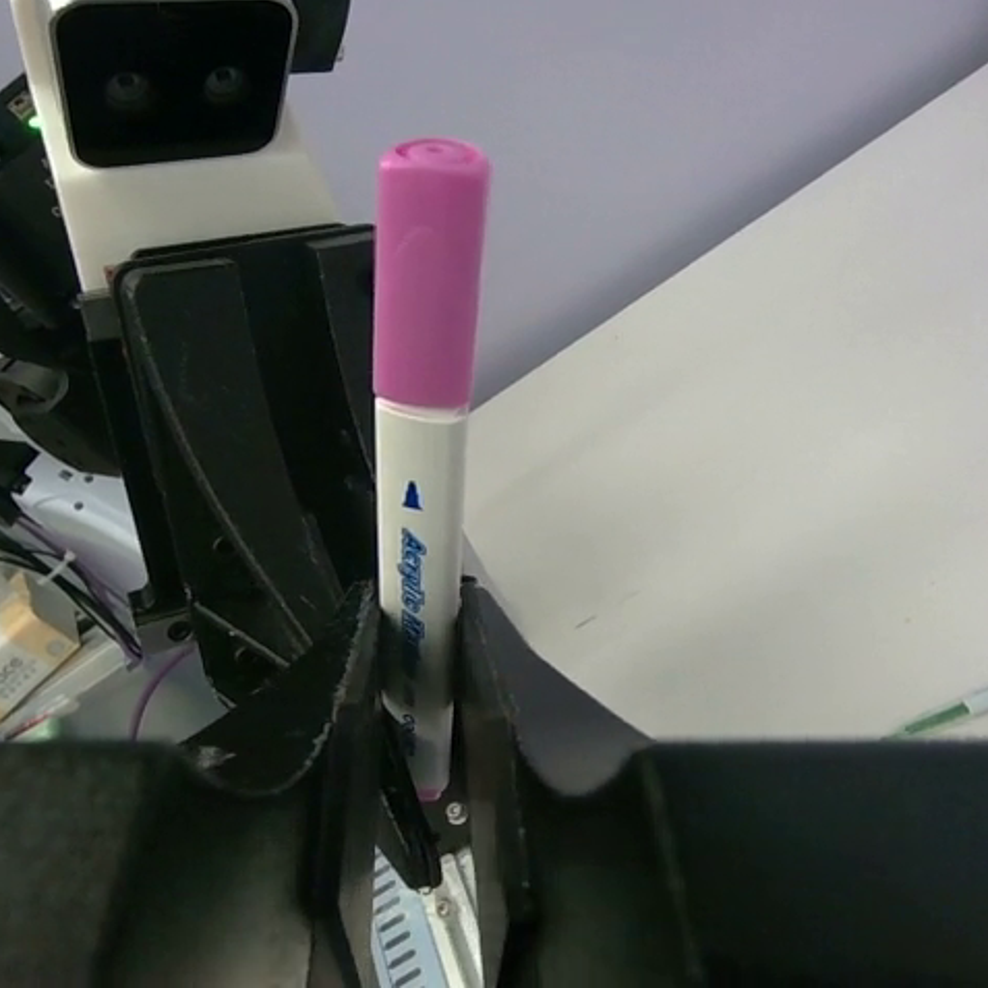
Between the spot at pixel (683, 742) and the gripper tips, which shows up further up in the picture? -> The gripper tips.
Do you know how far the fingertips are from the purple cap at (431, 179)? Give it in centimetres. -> Roughly 8.1 cm.
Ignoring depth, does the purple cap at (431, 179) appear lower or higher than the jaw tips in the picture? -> Higher.
